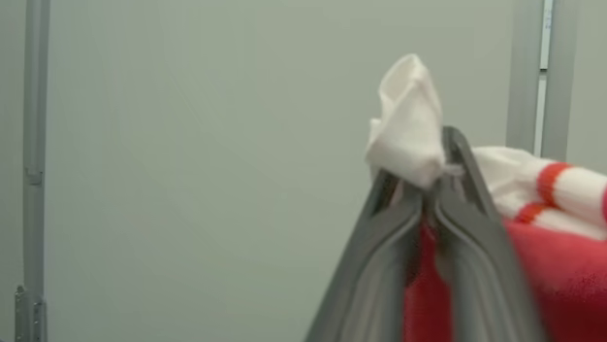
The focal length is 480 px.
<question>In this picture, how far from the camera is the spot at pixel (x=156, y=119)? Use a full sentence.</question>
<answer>Looking through the camera, the spot at pixel (x=156, y=119) is about 772 mm away.</answer>
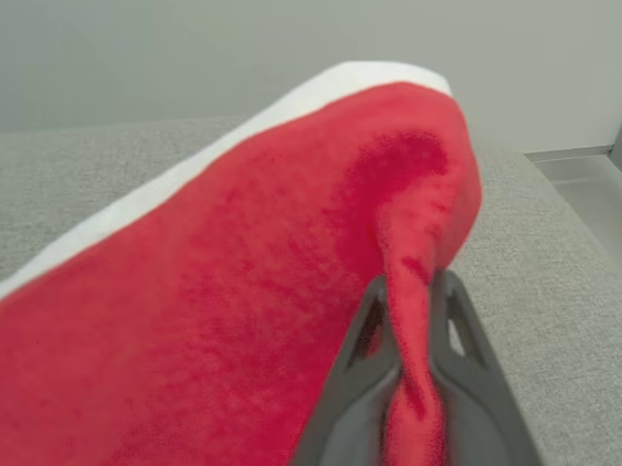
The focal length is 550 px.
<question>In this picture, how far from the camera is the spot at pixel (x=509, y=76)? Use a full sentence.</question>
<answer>Looking through the camera, the spot at pixel (x=509, y=76) is about 735 mm away.</answer>
